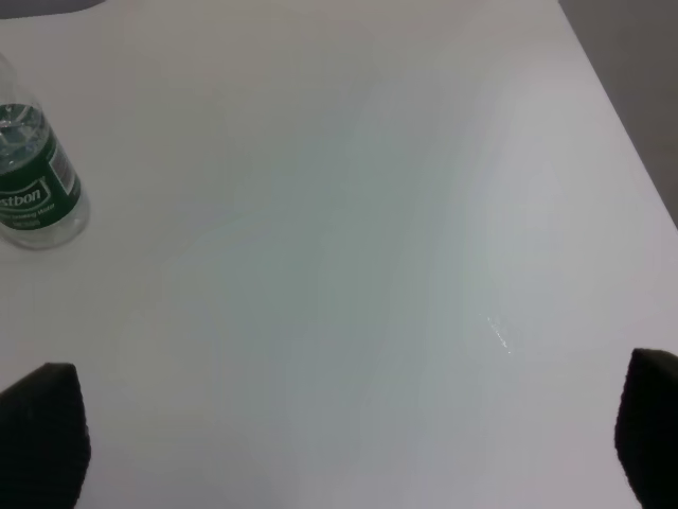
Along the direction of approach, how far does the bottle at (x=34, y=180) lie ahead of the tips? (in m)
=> Close to 0.242 meters.
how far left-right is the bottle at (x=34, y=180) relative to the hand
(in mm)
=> From here, 168 millimeters to the left.
